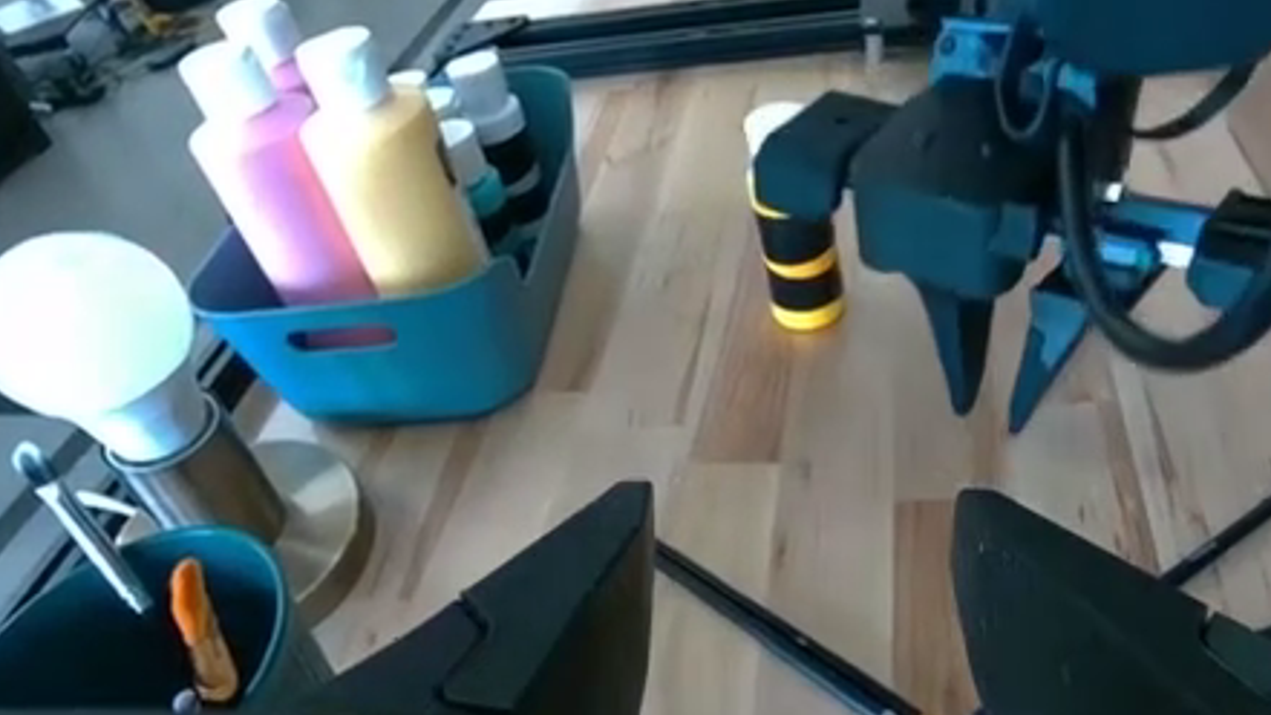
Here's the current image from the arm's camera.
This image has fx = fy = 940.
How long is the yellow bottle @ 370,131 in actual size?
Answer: I'd put the yellow bottle @ 370,131 at 10.2 cm.
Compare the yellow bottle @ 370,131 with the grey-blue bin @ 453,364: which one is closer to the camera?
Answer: The yellow bottle, I think.
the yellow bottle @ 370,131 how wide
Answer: Around 4.6 cm, I'd say.
